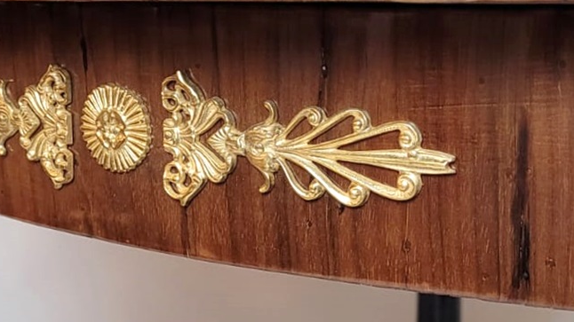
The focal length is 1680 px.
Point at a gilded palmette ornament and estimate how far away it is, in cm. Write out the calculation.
Position in the image: (289, 148)
Endpoints: (163, 134), (454, 170)
Size in pixels = √((454 − 163)² + (170 − 134)²) = 293 px
True size ≈ 11.0 cm
Distance = focal length × true size / size in pixels = 1680 × 11.0 / 293 = 63.1 cm
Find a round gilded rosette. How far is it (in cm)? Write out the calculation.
Position in the image: (116, 128)
Endpoints: (107, 85), (127, 170)
Size in pixels = √((127 − 107)² + (170 − 85)²) = 87 px
True size ≈ 3.5 cm
Distance = focal length × true size / size in pixels = 1680 × 3.5 / 87 = 67.6 cm
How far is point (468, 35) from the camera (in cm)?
58.4
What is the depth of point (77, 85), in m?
0.686
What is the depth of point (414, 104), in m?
0.601
